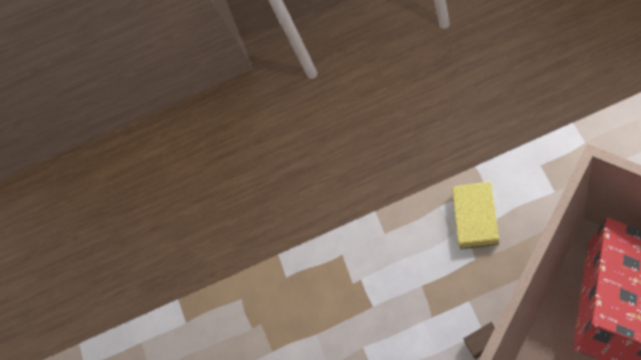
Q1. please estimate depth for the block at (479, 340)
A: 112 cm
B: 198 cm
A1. A

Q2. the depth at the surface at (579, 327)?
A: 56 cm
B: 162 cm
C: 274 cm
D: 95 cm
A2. D

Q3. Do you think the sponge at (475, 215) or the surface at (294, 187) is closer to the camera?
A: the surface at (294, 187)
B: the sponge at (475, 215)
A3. B

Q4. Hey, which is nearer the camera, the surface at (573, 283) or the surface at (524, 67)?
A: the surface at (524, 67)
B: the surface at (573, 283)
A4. B

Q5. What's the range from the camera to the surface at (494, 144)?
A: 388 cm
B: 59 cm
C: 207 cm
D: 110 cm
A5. C

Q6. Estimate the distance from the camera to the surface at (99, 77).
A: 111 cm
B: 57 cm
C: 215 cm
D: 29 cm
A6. C

